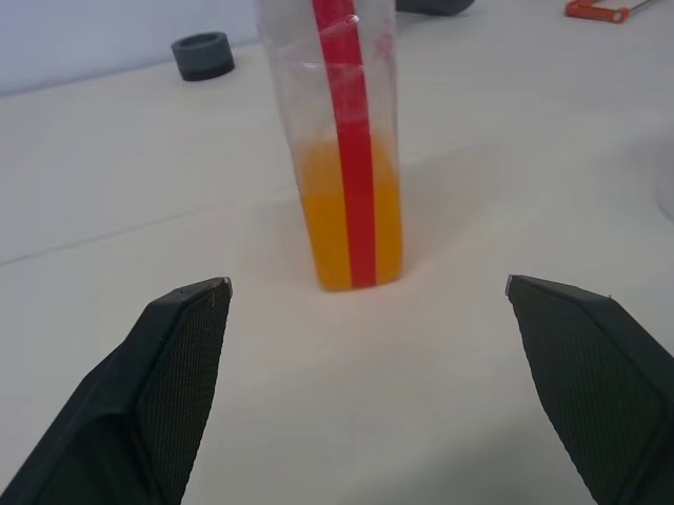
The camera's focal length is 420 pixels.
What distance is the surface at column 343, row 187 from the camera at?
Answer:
The depth is 16.7 centimeters.
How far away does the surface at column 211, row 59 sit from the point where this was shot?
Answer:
Roughly 44.4 centimeters from the viewpoint.
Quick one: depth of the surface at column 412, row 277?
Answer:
Close to 19.6 centimeters.
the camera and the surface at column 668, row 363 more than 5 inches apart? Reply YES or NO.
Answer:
NO
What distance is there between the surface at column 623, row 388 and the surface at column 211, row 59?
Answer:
I'd say 48.1 centimeters.
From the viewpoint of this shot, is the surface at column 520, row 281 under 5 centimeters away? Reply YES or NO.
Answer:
NO
